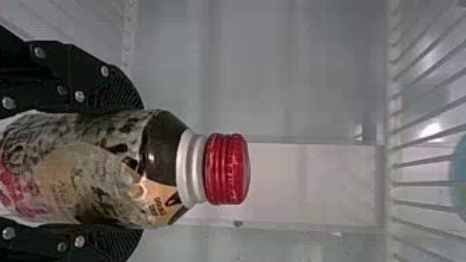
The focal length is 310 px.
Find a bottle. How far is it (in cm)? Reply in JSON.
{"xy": [119, 168], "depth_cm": 13.7}
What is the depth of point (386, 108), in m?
0.301
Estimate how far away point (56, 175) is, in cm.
14.7
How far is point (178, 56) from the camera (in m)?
0.345
